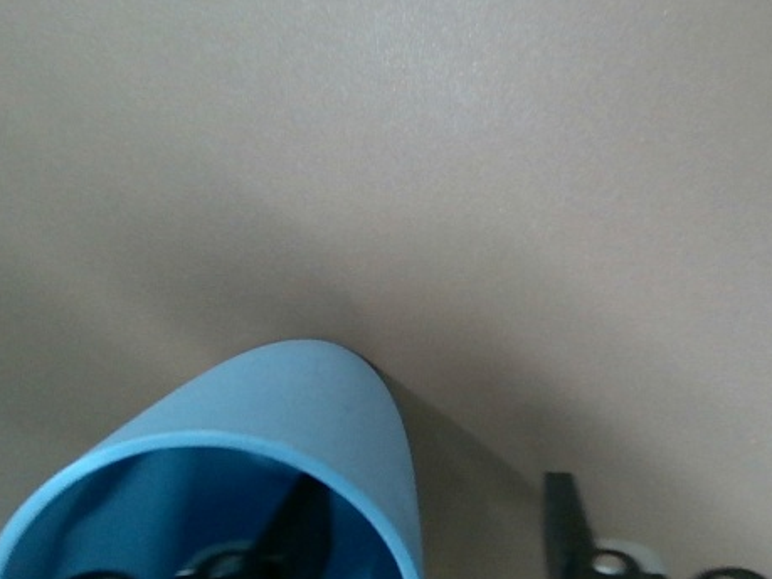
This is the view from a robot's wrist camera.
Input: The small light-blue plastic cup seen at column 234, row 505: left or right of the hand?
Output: left
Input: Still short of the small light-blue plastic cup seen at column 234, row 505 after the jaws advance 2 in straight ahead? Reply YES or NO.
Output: NO
